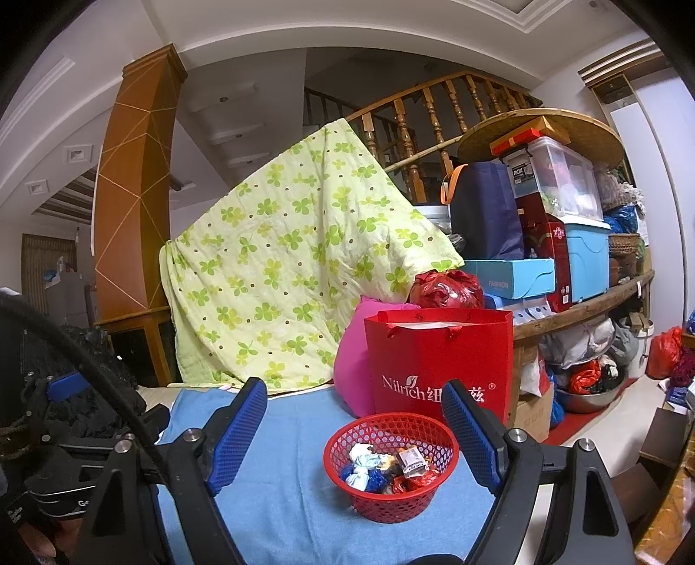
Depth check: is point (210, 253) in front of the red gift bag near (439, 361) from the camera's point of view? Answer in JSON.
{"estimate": false}
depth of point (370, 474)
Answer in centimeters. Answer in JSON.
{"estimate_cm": 40.5}
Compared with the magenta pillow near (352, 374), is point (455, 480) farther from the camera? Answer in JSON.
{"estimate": false}
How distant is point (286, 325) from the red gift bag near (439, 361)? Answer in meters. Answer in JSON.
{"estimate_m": 0.933}
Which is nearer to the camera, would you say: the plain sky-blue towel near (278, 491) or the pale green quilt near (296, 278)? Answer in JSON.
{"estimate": "plain sky-blue towel"}
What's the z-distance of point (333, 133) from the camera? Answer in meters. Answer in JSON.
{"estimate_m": 1.294}
